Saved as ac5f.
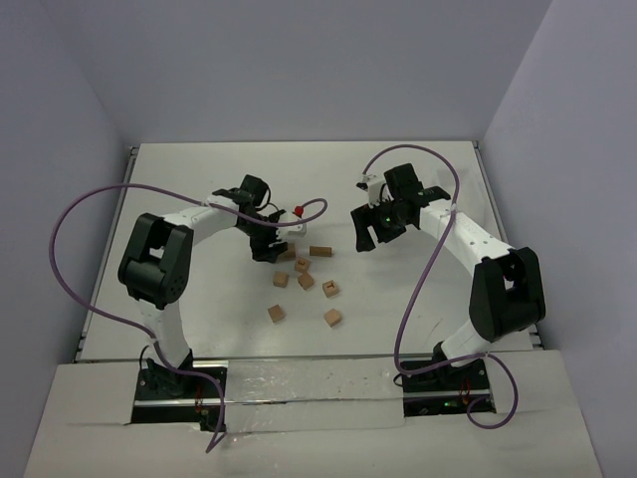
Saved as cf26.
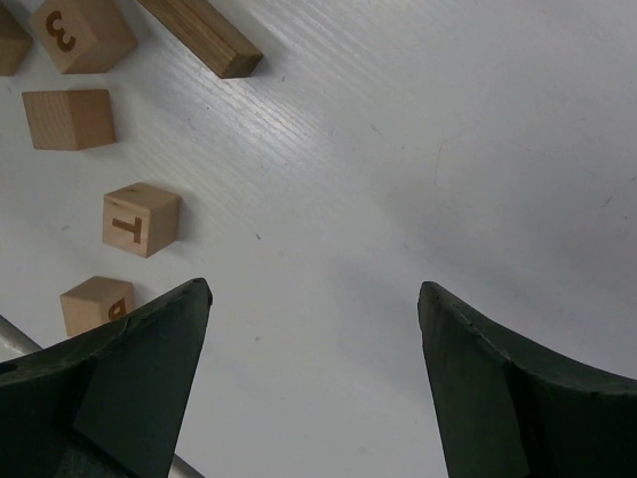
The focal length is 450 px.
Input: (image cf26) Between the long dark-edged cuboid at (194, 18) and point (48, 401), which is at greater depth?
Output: The long dark-edged cuboid at (194, 18).
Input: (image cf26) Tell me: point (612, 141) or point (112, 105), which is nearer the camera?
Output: Point (612, 141).
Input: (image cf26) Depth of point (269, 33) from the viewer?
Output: Around 21.7cm.
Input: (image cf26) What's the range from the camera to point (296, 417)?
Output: Around 29.5cm.
